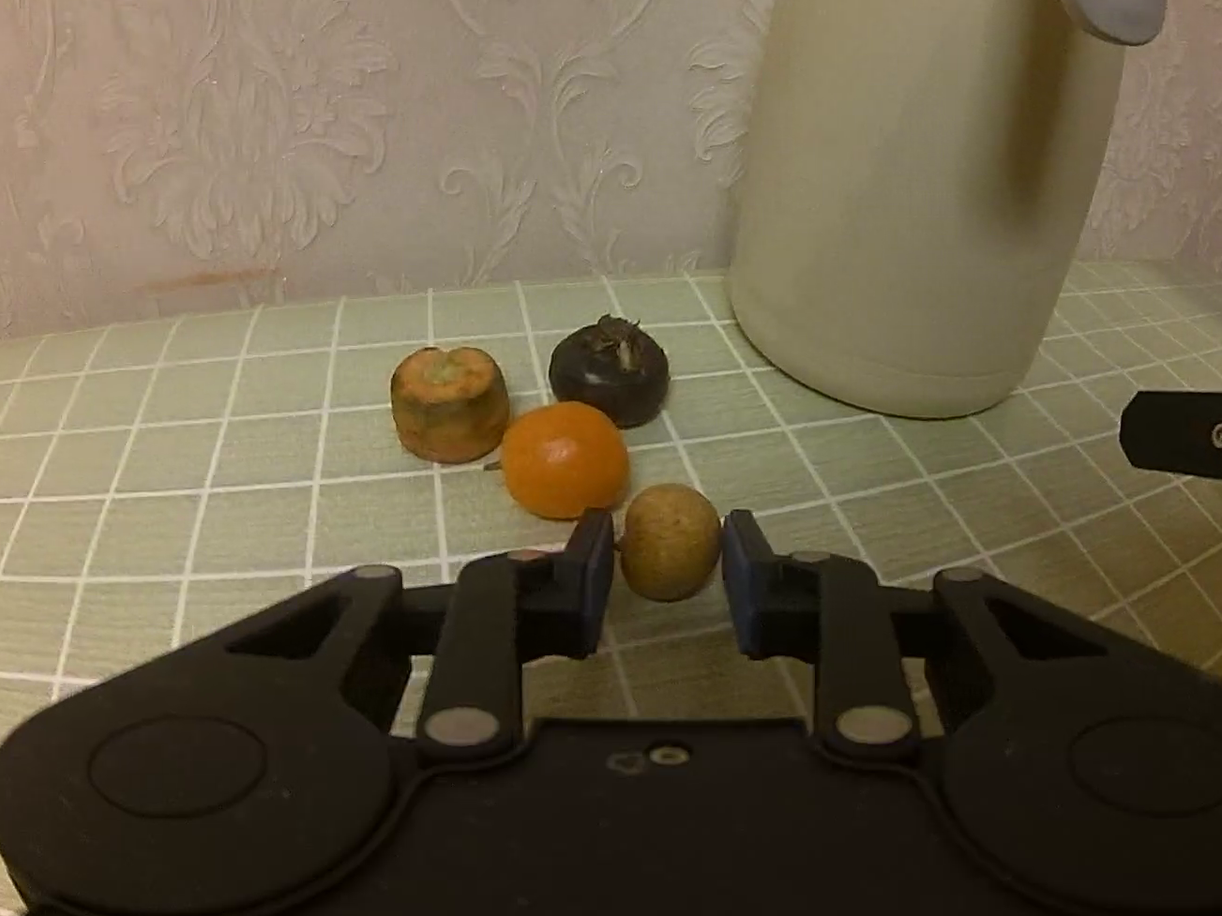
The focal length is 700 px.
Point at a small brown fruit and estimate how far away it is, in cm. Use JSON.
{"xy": [671, 544], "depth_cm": 14.1}
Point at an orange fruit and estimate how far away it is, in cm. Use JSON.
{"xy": [562, 459], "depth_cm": 17.4}
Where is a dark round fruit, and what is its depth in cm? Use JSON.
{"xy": [608, 375], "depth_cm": 21.2}
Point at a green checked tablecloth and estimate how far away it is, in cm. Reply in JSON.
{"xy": [220, 523], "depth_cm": 16.4}
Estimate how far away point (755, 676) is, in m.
0.15
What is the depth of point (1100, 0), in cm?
11.8
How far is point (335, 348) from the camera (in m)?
0.24
